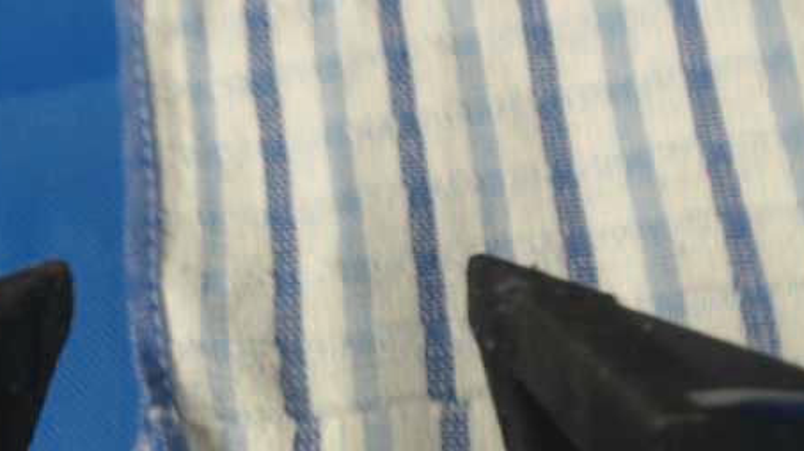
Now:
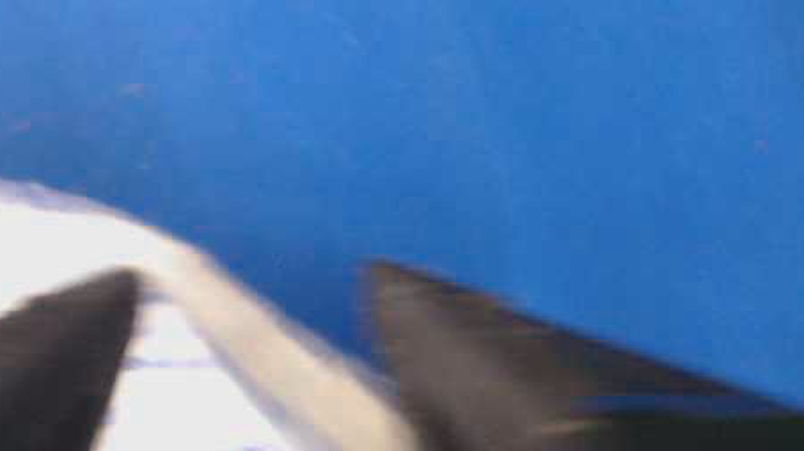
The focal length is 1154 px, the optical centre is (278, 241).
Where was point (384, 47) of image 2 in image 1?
out of view
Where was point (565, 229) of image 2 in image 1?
out of view
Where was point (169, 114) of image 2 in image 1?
out of view
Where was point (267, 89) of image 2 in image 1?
out of view
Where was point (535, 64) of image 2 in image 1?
out of view
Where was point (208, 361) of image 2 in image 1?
out of view
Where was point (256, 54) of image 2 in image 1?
out of view
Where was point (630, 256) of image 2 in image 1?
out of view
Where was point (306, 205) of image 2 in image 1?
out of view
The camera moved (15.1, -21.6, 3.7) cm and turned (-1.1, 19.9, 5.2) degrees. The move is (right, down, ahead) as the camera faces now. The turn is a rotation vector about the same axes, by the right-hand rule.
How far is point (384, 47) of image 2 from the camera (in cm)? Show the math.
Same point in image 1: out of view, so can't triangulate
Depth by eye: about 25.4 cm
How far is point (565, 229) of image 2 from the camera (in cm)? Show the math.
Same point in image 1: out of view, so can't triangulate
Depth by eye: about 24.7 cm
